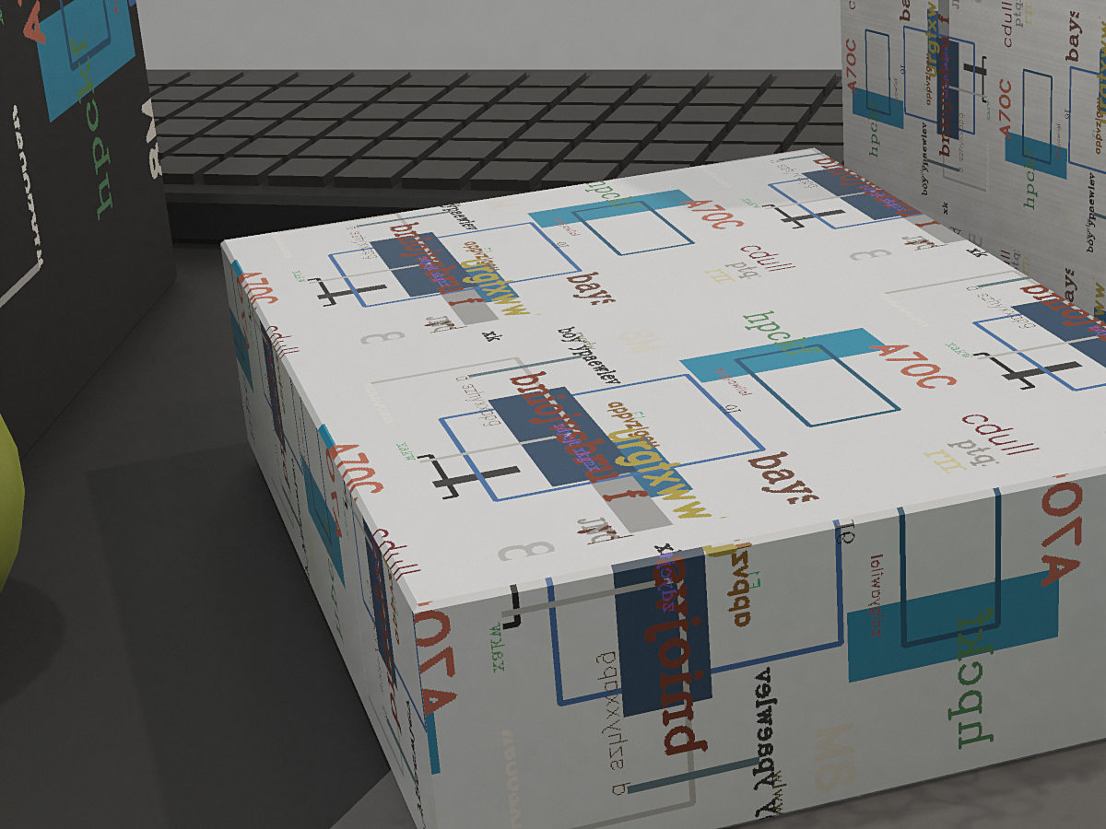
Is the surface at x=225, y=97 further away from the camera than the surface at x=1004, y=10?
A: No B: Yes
B
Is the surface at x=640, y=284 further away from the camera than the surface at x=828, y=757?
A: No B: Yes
B
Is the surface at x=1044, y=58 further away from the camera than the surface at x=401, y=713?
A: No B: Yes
B
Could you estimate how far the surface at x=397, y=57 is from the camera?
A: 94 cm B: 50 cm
A
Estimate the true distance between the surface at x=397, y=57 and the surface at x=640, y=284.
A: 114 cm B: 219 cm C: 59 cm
C
